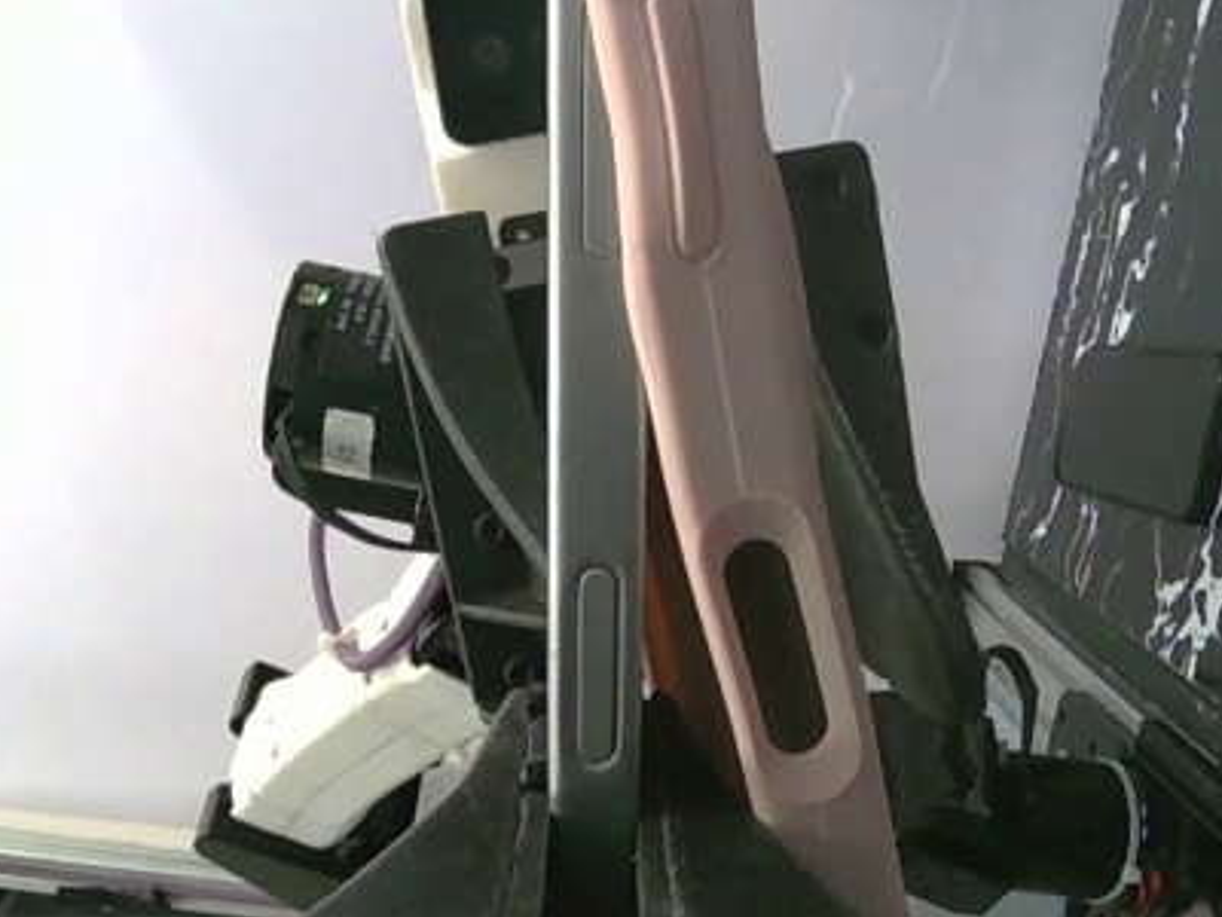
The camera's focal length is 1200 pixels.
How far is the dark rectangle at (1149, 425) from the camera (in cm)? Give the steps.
Physical size ≈ 7.4 cm
Edge pixels: (1137, 509), (1160, 352)
Apparent size = √((1160 - 1137)² + (509 - 352)²) = 159 px
Depth = focal length × physical size / apparent size = 1200 × 7.4 / 159 = 55.8 cm
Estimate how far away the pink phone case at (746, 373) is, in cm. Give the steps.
Physical size ≈ 1.4 cm
Edge pixels: (646, 388), (813, 364)
Apparent size = √((813 - 646)² + (388 - 364)²) = 169 px
Depth = focal length × physical size / apparent size = 1200 × 1.4 / 169 = 9.9 cm
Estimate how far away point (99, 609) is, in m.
0.823
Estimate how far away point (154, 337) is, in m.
0.773
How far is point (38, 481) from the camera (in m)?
0.798
